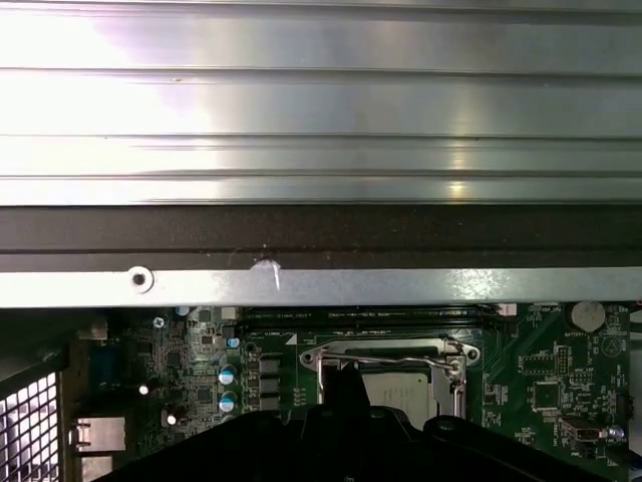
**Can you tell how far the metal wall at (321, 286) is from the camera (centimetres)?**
7.3

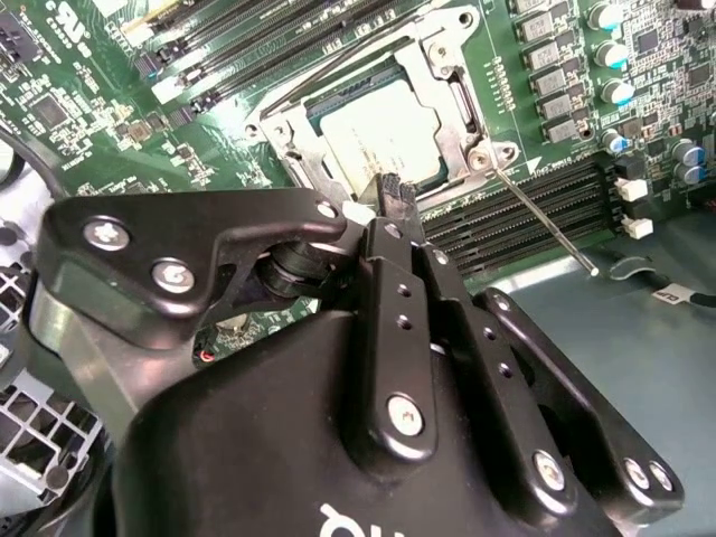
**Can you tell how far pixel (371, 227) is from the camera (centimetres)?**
12.8

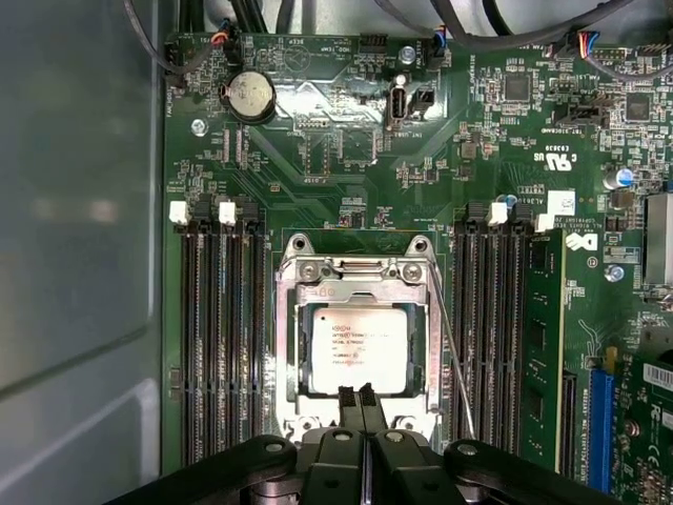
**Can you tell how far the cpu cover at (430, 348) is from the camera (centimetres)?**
19.2

